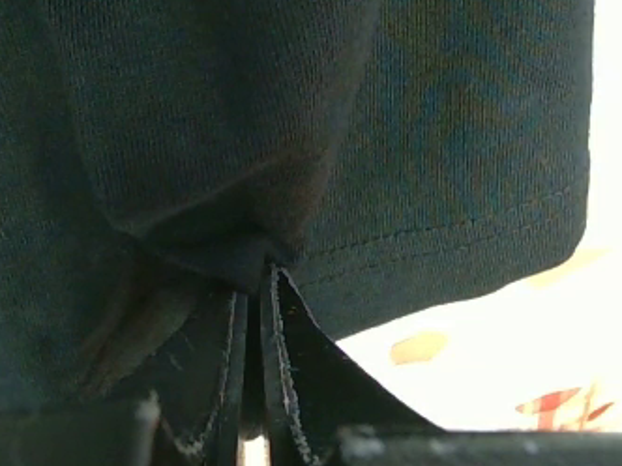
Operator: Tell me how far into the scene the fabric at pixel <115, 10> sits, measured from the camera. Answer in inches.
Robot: Estimated at 4 in.
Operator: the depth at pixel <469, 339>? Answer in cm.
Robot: That's 21 cm.
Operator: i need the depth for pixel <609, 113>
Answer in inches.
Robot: 7 in.
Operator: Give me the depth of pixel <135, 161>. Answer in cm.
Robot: Depth: 12 cm.
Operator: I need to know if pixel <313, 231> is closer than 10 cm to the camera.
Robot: no
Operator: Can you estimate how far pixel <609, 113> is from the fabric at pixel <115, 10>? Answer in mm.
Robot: approx 114 mm
